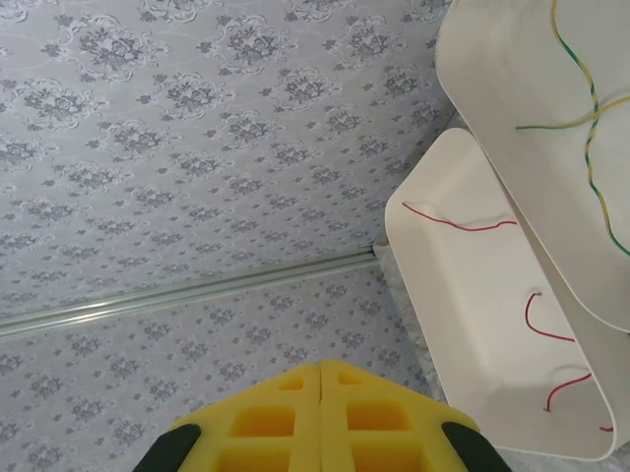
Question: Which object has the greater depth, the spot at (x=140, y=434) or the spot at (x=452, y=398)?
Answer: The farther one is the spot at (x=140, y=434).

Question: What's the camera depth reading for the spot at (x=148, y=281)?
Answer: Roughly 74.9 centimetres.

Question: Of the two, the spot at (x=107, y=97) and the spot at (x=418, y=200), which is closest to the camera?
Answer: The spot at (x=107, y=97) is nearer.

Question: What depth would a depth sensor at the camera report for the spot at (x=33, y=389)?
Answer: Roughly 68.1 centimetres from the viewpoint.

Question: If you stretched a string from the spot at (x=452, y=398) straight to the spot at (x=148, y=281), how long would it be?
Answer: Somewhere around 57.9 centimetres.

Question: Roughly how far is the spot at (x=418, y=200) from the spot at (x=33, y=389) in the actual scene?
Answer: Around 75.1 centimetres, point to point.

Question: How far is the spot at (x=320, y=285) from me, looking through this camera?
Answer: 88.2 centimetres from the camera.

